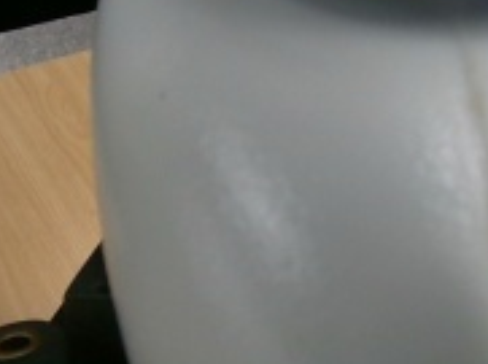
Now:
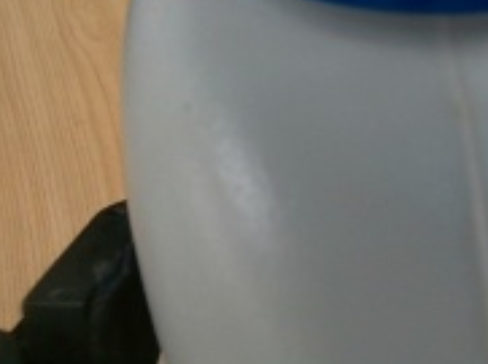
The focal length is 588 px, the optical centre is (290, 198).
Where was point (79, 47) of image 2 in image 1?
[70, 145]
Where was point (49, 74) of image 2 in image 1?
[53, 170]
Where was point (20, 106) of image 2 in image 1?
[37, 201]
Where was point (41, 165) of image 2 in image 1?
[74, 250]
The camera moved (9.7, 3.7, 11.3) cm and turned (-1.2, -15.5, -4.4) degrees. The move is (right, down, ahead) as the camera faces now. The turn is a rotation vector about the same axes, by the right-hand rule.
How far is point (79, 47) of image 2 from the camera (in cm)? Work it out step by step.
In image 1: (70, 145)
Lens distortion: small
Without the rotation = (70, 145) rotated by (1.2, 15.5, 4.4) degrees = (243, 126)
Shift in x = 243 − 79 = 164 px
Pixels from centre = 243 − 290 = -47 px
Depth = (focal length × move right − pixels from centre × move ahead) ÷ shift = (588 × 9.7 − (-47) × 11.3) ÷ 164 = (5703.6 − (-531.1)) ÷ 164 = 6234.7 ÷ 164 = 38.0 cm
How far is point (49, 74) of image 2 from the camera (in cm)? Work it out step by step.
In image 1: (53, 170)
Lens distortion: small
Without the rotation = (53, 170) rotated by (1.2, 15.5, 4.4) degrees = (226, 149)
Shift in x = 226 − 49 = 177 px
Pixels from centre = 226 − 290 = -64 px
Depth = (focal length × move right − pixels from centre × move ahead) ÷ shift = (588 × 9.7 − (-64) × 11.3) ÷ 177 = (5703.6 − (-723.2)) ÷ 177 = 6426.8 ÷ 177 = 36.3 cm
